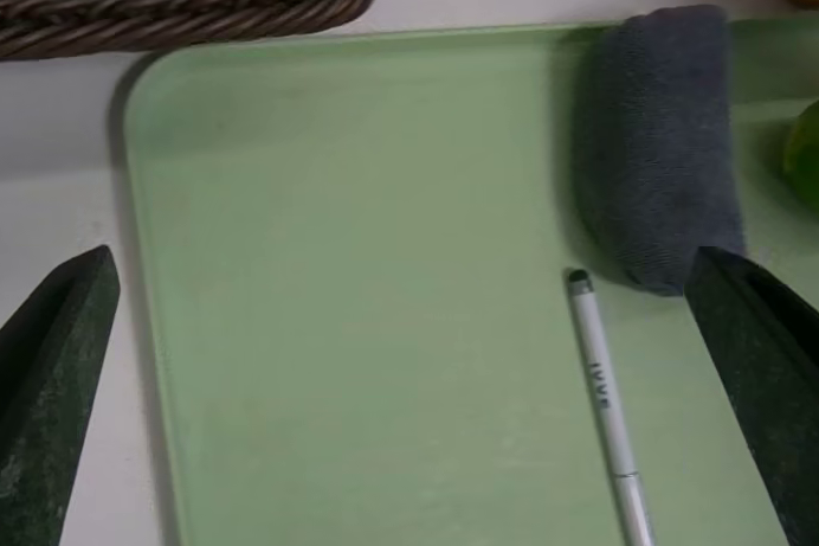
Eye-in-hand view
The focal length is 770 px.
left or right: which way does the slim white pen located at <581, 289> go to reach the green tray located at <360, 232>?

Left.

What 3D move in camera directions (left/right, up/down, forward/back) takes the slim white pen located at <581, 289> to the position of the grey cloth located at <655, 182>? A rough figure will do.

Right 2 centimeters, up 4 centimeters, back 3 centimeters.

